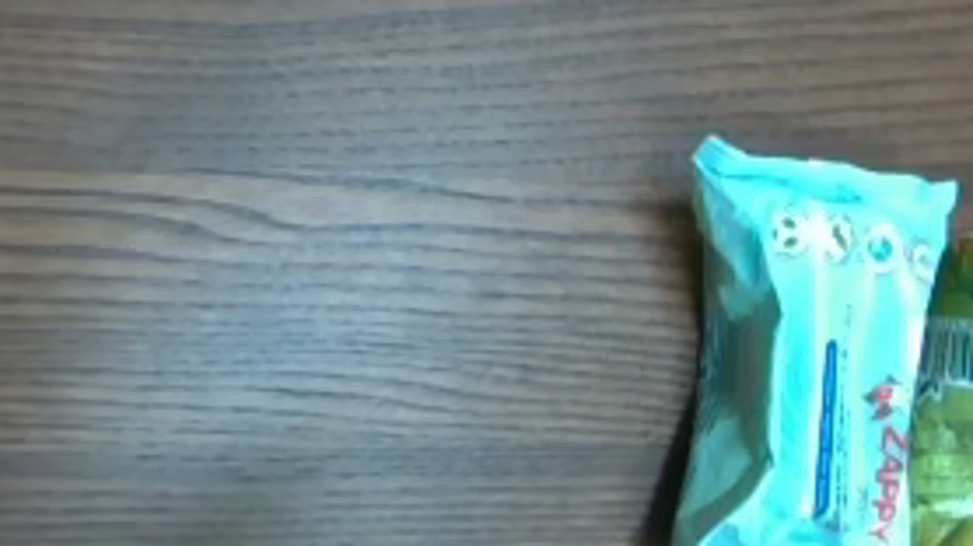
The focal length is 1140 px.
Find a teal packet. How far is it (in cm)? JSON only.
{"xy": [824, 232], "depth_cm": 30.3}
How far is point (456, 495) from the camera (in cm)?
30.9
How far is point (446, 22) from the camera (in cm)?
31.6
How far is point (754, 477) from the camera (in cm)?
29.9
